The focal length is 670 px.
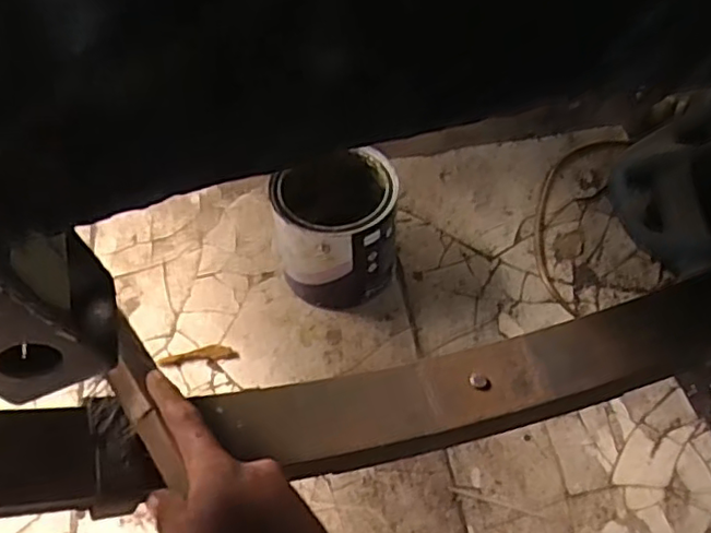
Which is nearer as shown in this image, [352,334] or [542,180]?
[352,334]

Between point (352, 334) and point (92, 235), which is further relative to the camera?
point (92, 235)

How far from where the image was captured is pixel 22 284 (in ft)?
0.853

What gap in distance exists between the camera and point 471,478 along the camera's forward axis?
28.57 inches

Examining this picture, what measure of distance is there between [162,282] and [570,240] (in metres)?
0.545

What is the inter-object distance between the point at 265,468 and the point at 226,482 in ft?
0.088

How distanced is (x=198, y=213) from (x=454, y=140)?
0.395 metres

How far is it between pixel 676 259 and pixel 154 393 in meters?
0.724

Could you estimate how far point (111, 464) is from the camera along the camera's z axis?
1.408 feet

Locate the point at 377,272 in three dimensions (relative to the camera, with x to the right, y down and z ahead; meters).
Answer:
(0.027, 0.007, 0.824)

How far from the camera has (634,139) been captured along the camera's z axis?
957 millimetres

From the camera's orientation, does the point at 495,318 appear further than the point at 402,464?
Yes

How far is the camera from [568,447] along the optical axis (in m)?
0.740

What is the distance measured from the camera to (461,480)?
726 mm

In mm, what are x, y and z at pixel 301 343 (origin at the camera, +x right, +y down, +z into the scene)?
(-66, 95, 831)

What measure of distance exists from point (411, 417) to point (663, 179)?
583 mm

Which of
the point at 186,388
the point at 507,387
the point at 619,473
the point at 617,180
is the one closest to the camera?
the point at 507,387

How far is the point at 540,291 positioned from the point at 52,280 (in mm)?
684

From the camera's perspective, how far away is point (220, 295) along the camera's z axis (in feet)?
2.853

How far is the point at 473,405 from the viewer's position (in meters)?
0.510

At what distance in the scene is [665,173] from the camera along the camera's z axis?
880 mm

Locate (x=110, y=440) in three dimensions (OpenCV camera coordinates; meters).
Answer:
(-0.154, 0.110, 0.431)

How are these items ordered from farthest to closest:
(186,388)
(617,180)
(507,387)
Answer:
(617,180) → (186,388) → (507,387)
